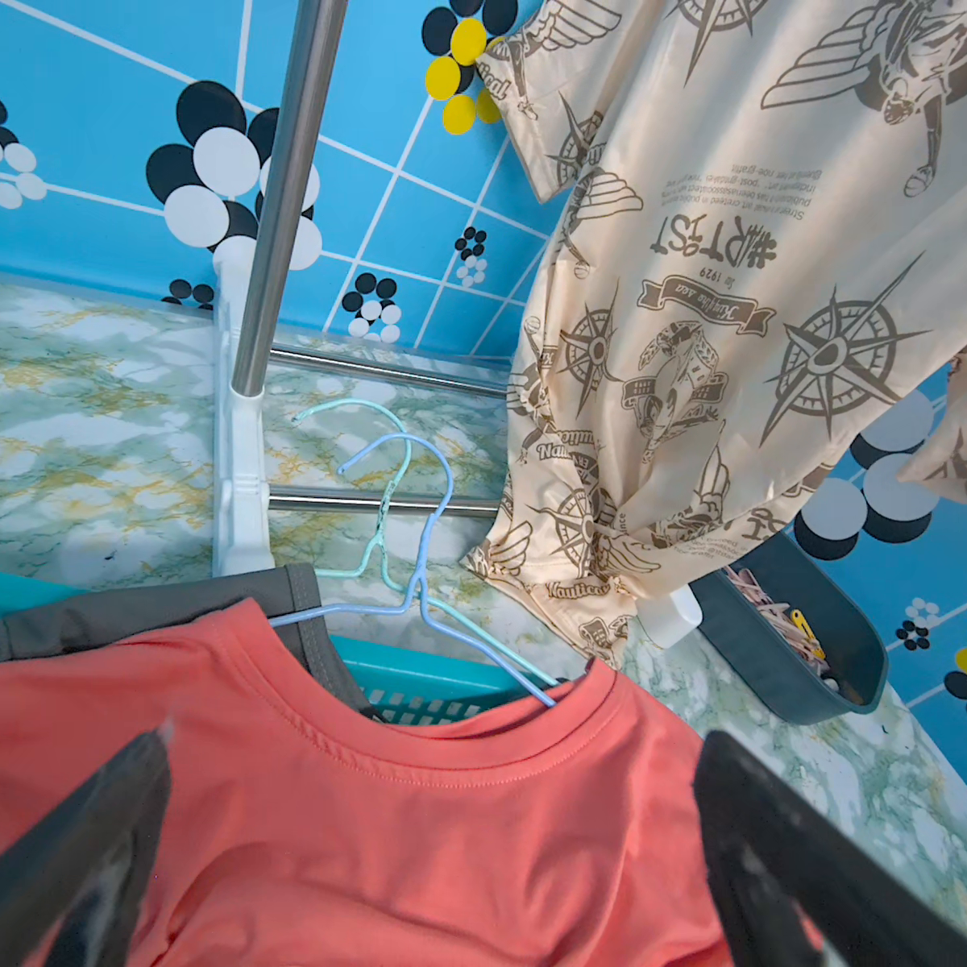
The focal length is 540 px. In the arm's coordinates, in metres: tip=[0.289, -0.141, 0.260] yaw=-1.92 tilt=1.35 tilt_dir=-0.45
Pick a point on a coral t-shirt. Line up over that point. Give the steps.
Coral t-shirt: at (376, 797)
Spot straight below the gripper: (246, 930)
Offset right in the image ≈ 0.046 m
Offset up in the image ≈ 0.046 m
Image right, in the arm's axes = (cos(yaw), sin(yaw)) = (cos(-1.92), sin(-1.92)) = (-0.342, -0.940)
Image up, in the arm's axes = (-sin(yaw), cos(yaw)) = (0.940, -0.342)
Move = offset right × image right + offset up × image up = 0.046 × (-0.342, -0.940) + 0.046 × (0.940, -0.342) = (0.028, -0.059) m
Goal = tip + move = (0.289, -0.141) + (0.028, -0.059) = (0.317, -0.200) m
Distance to move = √(0.028² + (-0.059)²) = 0.065 m
Lined up to begin with (within 0.02 m)? 0.065 ≥ 0.02, so no
